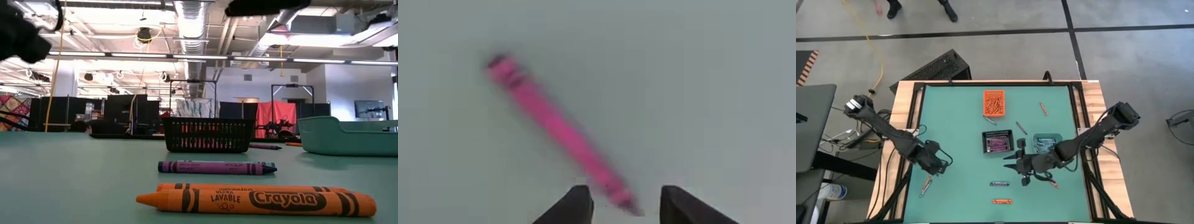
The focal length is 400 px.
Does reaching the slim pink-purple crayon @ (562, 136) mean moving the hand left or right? left
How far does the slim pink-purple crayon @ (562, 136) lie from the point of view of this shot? 15.8cm
